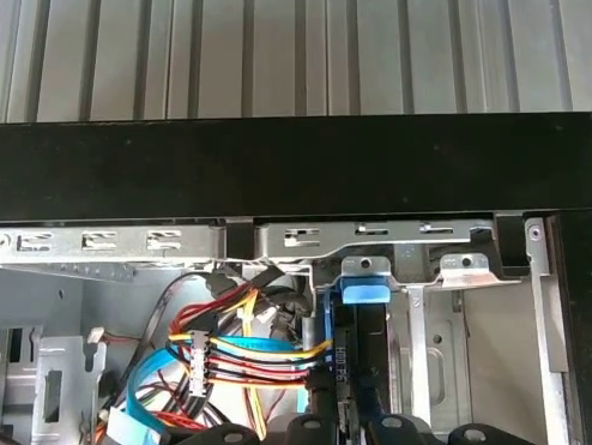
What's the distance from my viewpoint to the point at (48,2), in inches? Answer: About 14.6 in.
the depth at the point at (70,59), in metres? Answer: About 0.362 m.
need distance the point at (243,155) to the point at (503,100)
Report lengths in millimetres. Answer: About 262 mm.
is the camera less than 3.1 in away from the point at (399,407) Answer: No.
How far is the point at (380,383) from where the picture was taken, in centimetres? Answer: About 16.5 cm.
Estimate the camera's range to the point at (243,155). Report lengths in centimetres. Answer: About 16.1 cm.
